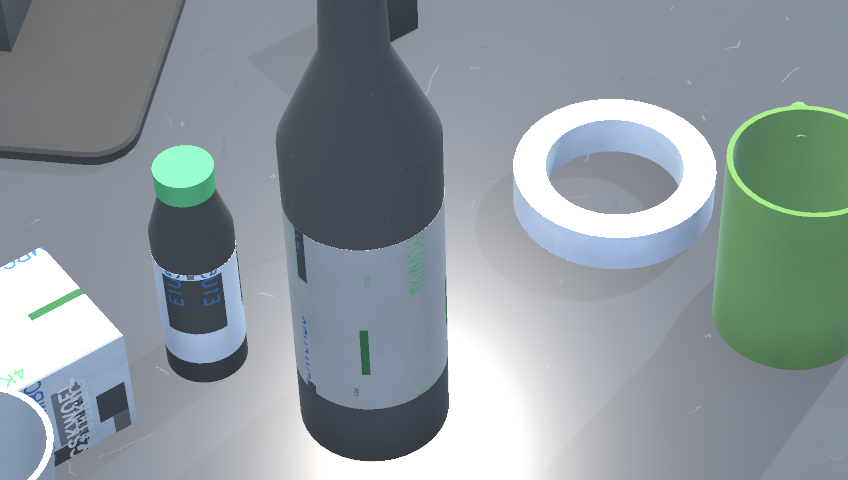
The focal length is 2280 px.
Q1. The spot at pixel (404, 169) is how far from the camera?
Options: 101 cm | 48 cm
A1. 101 cm

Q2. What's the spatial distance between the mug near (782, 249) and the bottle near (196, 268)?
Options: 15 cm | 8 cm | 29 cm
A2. 29 cm

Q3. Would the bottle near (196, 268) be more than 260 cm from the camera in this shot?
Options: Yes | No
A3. No

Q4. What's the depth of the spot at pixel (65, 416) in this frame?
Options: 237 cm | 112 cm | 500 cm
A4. 112 cm

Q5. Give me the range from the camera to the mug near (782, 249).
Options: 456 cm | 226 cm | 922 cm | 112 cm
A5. 112 cm

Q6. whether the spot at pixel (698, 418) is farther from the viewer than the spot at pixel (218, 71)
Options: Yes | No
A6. No

